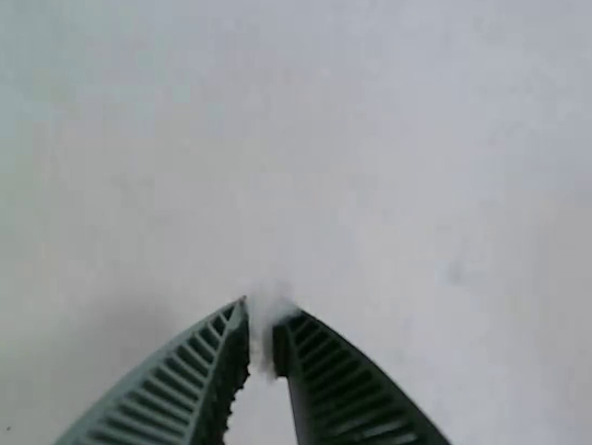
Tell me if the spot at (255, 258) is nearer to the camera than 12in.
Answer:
yes
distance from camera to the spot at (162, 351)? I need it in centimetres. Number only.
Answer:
10
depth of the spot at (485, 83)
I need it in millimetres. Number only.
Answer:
165
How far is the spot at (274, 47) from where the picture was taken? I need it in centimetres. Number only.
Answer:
15
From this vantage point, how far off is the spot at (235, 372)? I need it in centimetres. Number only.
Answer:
11
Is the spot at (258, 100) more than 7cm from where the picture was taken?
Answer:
yes
